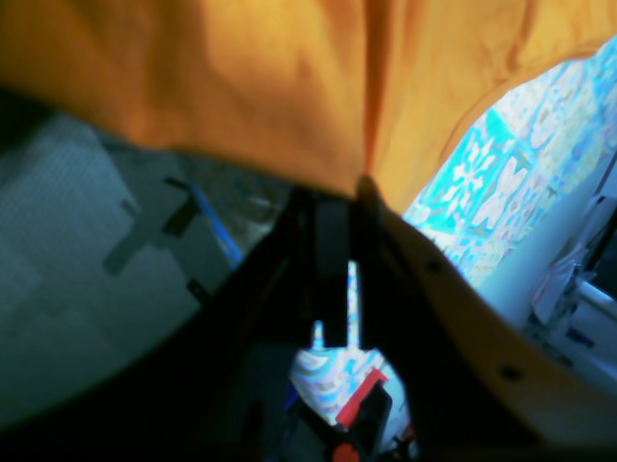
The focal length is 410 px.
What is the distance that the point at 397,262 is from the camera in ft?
0.272

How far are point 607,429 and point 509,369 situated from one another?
13 millimetres

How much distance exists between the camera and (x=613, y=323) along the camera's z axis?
1160 mm

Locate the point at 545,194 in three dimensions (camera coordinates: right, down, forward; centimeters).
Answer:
(28.0, -4.3, 46.3)

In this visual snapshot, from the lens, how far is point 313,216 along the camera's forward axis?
98mm

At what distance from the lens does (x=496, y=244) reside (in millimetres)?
429

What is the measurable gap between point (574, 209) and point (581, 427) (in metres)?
0.730

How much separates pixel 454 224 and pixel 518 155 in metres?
0.089

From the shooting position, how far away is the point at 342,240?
0.097m

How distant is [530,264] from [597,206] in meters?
0.318

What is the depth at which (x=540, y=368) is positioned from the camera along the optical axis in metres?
0.057

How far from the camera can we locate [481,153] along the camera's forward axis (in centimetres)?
28.0

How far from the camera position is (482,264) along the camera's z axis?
429mm

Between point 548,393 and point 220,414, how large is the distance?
0.045 m

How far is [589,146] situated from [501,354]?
0.560 metres

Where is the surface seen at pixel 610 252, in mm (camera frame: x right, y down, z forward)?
(976, 68, 1250)

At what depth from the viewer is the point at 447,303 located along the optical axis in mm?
70

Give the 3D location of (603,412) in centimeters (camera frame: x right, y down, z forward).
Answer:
(3.9, 2.4, 5.1)
